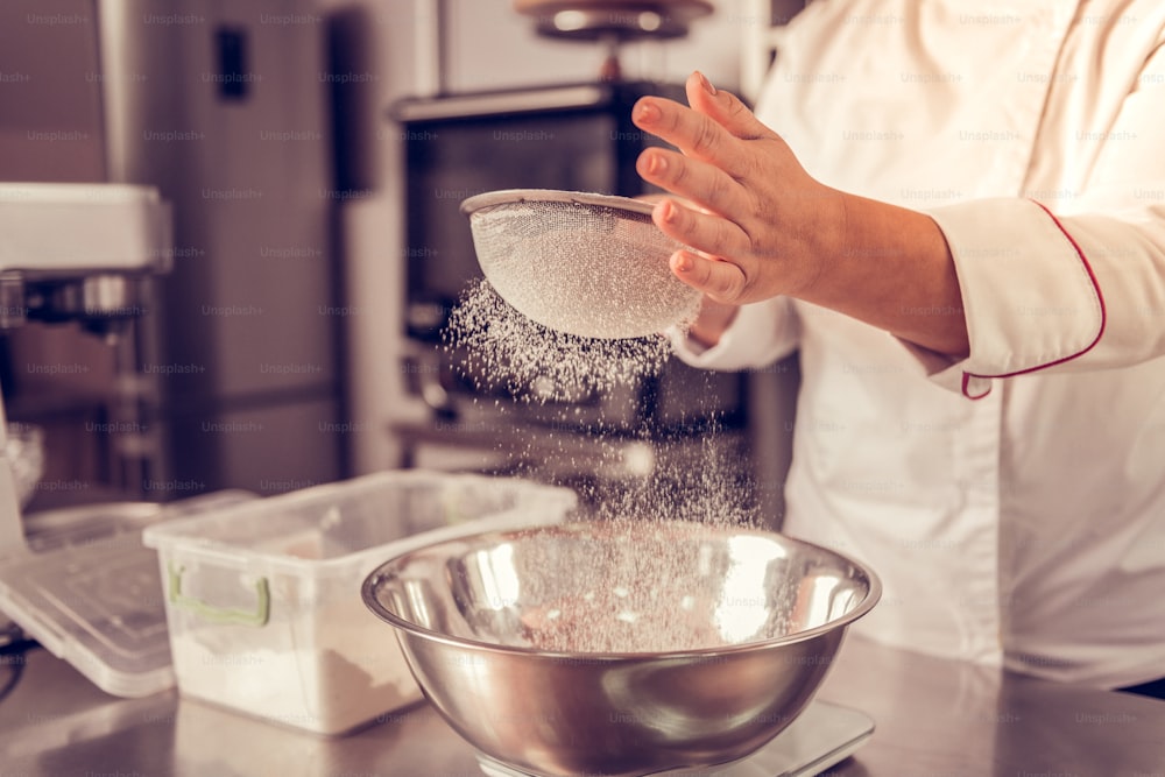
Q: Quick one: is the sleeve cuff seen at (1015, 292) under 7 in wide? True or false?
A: true
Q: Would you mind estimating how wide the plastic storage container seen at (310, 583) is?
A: 6.5 in
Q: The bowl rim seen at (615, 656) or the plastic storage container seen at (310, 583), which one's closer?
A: the bowl rim
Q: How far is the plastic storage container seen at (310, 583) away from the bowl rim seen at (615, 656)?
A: 10.3 in
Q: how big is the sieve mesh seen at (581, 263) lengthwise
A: 6.3 in
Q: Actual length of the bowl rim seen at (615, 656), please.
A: 11.6 in
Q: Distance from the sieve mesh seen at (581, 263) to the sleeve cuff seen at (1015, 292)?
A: 11.0 in
